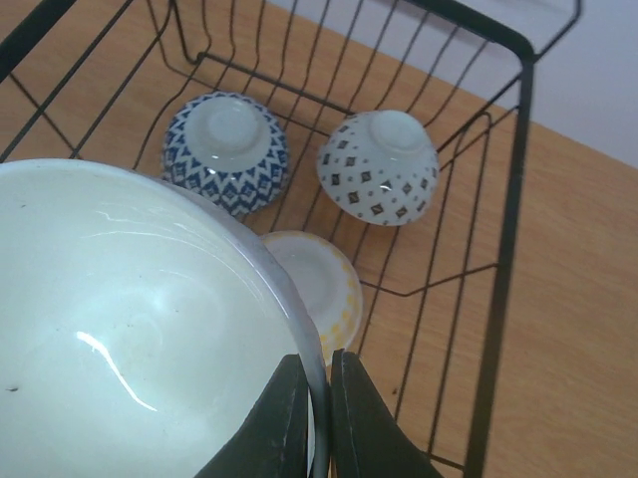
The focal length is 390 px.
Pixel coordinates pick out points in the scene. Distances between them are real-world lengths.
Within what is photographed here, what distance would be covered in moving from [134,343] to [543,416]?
37.5 centimetres

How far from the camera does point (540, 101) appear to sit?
0.455 meters

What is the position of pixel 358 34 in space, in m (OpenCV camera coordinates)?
(0.050, -0.240, 0.462)

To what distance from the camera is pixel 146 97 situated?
38.9 centimetres

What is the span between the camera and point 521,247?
417mm

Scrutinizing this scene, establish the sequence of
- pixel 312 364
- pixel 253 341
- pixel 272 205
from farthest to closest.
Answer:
pixel 272 205
pixel 253 341
pixel 312 364

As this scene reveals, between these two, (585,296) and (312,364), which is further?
(585,296)

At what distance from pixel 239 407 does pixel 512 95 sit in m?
0.472

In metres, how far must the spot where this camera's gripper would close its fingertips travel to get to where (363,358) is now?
0.262

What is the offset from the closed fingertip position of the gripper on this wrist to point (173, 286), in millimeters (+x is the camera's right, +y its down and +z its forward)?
(-49, -17, 38)

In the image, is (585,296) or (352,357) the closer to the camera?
(352,357)

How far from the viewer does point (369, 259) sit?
375 mm

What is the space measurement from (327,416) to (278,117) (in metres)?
0.370

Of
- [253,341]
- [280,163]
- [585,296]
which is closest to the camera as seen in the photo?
[253,341]

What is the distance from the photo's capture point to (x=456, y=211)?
0.415 meters

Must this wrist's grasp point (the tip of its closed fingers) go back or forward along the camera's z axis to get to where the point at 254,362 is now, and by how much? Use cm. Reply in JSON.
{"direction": "forward", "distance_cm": 3.6}

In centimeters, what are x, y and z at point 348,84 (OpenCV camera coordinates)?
(3.7, -17.3, 44.5)

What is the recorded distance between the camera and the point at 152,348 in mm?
138

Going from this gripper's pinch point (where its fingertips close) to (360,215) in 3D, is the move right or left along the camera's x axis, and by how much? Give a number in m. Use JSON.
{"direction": "right", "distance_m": 0.037}

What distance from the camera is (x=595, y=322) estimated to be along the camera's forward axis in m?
0.403

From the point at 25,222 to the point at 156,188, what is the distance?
0.056 meters

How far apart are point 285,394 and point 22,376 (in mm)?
110

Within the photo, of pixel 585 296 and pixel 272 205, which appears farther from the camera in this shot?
pixel 585 296

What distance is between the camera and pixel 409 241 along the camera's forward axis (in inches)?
15.41

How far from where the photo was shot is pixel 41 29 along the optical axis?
22.9 cm

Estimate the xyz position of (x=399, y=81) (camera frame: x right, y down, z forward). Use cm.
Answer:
(9.8, -18.3, 46.1)

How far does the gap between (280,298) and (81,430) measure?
0.102 m
